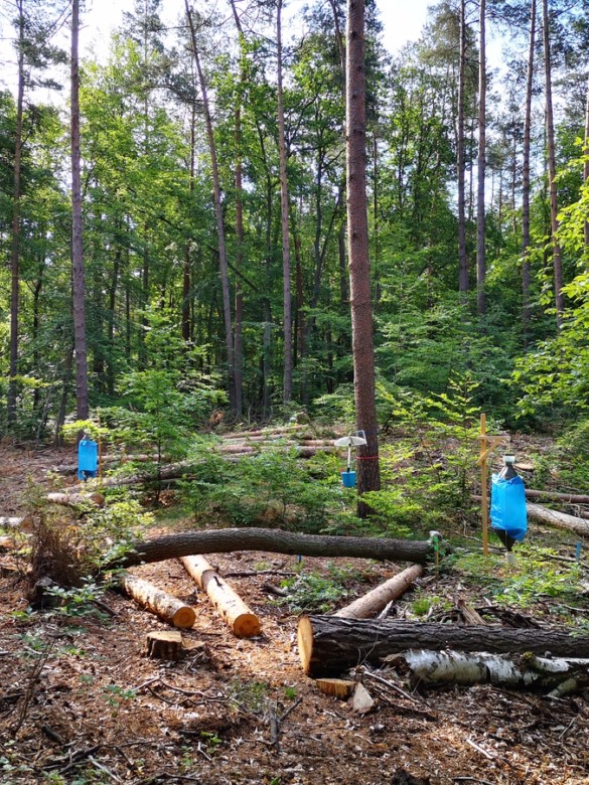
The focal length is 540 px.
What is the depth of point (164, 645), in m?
4.117
